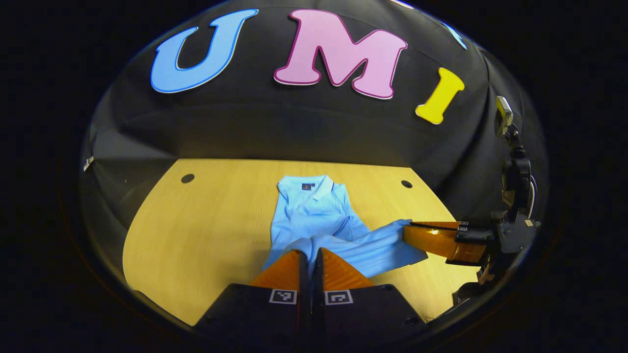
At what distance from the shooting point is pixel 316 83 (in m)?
0.34

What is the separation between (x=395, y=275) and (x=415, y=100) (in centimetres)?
59.8

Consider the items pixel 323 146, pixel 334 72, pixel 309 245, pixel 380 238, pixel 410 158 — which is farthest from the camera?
pixel 410 158

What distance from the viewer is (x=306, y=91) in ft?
1.16

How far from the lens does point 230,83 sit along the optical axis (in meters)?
0.28

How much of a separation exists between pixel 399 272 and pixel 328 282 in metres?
0.30

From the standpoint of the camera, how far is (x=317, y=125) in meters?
0.46

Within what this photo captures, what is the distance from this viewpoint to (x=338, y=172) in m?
0.57

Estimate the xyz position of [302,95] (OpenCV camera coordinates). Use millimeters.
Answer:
(-38, -252, 362)

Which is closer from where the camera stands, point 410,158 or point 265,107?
point 265,107

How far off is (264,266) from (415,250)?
10.23 inches

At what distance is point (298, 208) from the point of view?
38.3 cm

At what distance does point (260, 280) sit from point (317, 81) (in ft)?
1.44

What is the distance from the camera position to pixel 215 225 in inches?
12.09

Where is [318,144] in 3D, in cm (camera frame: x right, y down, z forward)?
(0.5, -13.4, 52.4)

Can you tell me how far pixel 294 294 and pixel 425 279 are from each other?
0.39 metres

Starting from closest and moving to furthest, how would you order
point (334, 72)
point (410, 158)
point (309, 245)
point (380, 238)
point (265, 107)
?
point (309, 245) < point (380, 238) < point (334, 72) < point (265, 107) < point (410, 158)

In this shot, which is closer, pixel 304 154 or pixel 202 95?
pixel 202 95

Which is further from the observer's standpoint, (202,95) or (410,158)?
(410,158)

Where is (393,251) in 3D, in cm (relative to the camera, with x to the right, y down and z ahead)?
(9.3, 9.9, 15.8)

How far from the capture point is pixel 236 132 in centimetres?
42.3

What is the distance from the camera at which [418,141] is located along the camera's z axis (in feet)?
1.85

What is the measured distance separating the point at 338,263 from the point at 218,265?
0.28m
